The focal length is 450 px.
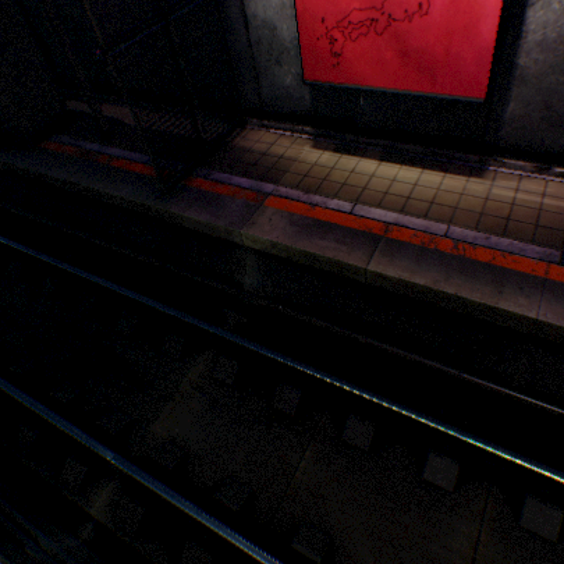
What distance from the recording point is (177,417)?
6266mm

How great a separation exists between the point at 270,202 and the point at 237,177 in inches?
37.9

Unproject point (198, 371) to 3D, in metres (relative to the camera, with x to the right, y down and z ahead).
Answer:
(-1.22, 1.26, 6.67)

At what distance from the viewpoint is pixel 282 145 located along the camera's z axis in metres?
7.97

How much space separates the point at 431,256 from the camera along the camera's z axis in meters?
5.80

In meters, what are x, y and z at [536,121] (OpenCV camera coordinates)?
(3.57, -2.26, 6.05)

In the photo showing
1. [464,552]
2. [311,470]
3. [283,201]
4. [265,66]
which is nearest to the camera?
[464,552]

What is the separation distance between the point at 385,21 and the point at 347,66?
32.8 inches

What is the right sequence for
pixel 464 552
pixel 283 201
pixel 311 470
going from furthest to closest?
1. pixel 283 201
2. pixel 311 470
3. pixel 464 552

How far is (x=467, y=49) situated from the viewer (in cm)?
517

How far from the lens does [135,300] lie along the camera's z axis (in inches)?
293

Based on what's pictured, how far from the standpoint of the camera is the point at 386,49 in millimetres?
5639

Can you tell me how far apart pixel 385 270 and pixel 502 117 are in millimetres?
2932

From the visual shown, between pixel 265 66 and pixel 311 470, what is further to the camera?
pixel 265 66

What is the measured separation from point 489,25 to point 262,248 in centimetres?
408

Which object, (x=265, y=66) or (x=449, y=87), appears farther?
(x=265, y=66)

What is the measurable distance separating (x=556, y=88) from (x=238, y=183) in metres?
4.77

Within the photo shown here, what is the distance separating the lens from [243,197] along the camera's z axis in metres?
7.18

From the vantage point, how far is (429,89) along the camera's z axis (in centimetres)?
577

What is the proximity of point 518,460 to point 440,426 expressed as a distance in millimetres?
817

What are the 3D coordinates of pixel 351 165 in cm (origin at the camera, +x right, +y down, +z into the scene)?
(116, -198, 729)

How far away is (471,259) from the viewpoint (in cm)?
568

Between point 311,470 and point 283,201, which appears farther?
point 283,201
